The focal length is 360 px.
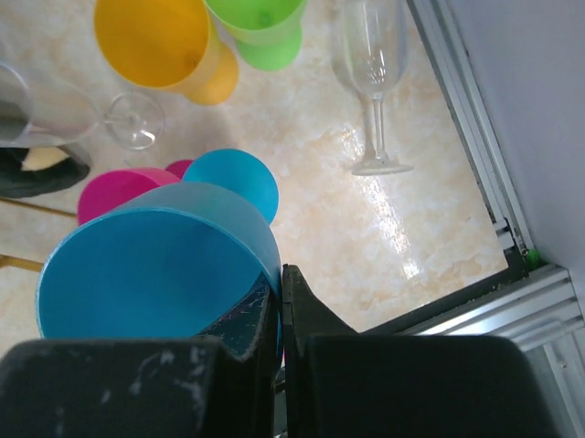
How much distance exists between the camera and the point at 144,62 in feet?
0.99

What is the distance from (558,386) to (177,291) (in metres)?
0.58

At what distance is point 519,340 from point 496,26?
401mm

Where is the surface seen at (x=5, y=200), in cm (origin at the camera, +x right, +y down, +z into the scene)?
(-36.2, -2.7, 44.6)

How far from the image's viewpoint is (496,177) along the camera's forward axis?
0.49 meters

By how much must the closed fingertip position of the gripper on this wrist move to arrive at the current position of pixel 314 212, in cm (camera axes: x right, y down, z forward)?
(3.2, -3.2, 30.0)

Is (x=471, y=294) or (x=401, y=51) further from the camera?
(x=471, y=294)

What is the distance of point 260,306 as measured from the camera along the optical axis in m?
0.10

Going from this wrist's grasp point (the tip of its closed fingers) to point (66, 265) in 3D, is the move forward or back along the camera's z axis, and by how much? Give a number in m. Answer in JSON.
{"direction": "back", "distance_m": 0.023}

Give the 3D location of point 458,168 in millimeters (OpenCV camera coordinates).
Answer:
(203, -66, 436)

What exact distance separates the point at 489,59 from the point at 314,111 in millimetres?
217

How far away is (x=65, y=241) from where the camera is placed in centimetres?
11.8

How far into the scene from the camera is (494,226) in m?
0.47

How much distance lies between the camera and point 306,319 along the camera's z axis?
0.287 feet

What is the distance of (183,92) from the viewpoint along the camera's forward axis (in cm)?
30.5

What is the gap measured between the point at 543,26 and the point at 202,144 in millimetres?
367

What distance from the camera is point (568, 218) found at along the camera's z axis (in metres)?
0.42

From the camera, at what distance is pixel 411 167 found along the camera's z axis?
436 mm

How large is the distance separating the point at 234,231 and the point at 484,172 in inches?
17.25

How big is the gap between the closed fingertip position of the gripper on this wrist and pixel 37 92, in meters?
0.20

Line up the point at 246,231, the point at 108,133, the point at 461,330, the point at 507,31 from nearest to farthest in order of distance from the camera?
1. the point at 246,231
2. the point at 507,31
3. the point at 108,133
4. the point at 461,330

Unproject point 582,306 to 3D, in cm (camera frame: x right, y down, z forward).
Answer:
(38.6, 11.2, 47.1)

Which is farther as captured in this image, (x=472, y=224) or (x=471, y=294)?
(x=471, y=294)

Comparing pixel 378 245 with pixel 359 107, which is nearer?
pixel 359 107

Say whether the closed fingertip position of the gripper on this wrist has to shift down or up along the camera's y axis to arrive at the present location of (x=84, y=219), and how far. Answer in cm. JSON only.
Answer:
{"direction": "up", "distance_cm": 2.2}

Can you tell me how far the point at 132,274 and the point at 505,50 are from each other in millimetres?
437

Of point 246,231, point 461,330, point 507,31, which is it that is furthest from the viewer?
point 461,330
